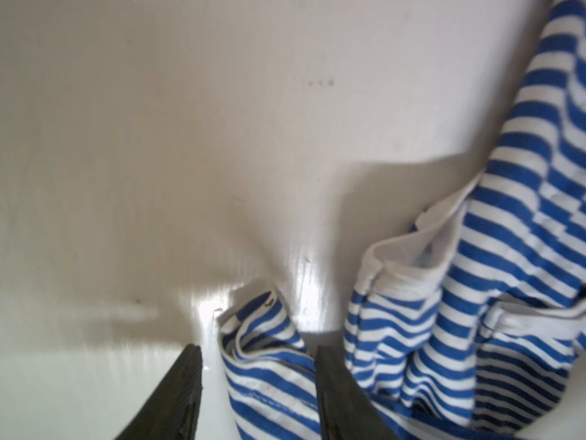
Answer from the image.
Please estimate how far the cloth seen at x=481, y=304 lies ahead of the gripper tips along its pointing axis.
-> 0.008m
How should I move — left/right, up/down — so the gripper aims at the cloth seen at x=481, y=304?
A) left: 0.086m, then up: 0.017m
B) right: 0.086m, then up: 0.017m
-> B
